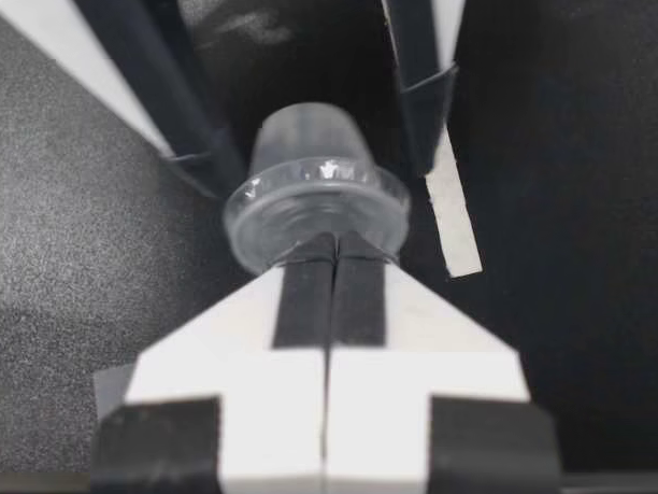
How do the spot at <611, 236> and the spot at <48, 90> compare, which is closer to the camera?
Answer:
spot at <611, 236>
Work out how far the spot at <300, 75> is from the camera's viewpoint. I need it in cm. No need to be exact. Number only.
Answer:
21
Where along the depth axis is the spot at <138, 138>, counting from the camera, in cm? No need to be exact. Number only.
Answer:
22
